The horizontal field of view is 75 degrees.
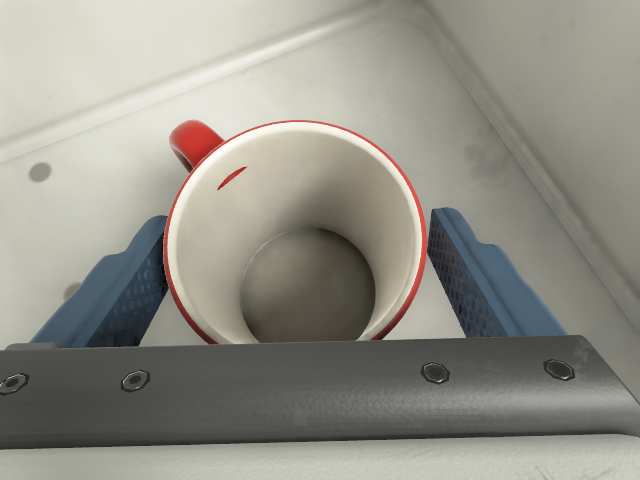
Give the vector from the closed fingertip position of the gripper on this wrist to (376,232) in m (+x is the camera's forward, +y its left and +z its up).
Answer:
(0.011, -0.030, 0.001)

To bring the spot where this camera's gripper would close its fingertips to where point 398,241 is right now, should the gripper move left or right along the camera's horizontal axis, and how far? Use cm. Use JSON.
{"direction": "right", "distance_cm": 3.4}

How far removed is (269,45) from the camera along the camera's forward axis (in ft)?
0.858

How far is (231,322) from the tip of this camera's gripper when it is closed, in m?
0.046

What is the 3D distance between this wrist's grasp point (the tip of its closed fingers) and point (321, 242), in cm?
5.3

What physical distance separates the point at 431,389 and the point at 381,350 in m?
0.011

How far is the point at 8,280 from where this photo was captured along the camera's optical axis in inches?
8.66

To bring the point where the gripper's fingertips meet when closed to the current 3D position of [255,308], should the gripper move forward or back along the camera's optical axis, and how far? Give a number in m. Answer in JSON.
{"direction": "forward", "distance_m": 0.042}

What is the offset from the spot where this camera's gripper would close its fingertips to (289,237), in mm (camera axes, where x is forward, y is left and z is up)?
(54, 10, -1)

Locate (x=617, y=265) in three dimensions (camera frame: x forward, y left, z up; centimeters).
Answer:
(21.1, -15.1, -1.3)

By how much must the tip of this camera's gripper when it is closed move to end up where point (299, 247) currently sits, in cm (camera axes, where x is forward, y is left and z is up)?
(5.2, 0.5, -0.6)

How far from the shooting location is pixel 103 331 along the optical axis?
0.340ft

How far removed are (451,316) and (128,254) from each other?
15.4 centimetres

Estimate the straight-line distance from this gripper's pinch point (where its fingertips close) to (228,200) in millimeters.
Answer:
32

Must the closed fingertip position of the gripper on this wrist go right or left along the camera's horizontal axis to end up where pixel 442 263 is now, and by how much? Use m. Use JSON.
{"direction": "right", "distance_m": 0.049}

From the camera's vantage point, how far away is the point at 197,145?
5.72 inches

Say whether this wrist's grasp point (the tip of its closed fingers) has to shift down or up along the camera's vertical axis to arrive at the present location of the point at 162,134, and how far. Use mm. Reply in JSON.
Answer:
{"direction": "up", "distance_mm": 60}

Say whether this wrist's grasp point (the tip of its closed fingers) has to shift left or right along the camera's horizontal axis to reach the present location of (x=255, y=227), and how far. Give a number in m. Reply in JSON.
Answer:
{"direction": "left", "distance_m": 0.024}

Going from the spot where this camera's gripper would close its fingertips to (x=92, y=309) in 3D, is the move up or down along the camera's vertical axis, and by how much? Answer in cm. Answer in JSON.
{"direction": "down", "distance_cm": 2.0}

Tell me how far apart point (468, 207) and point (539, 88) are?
69 mm
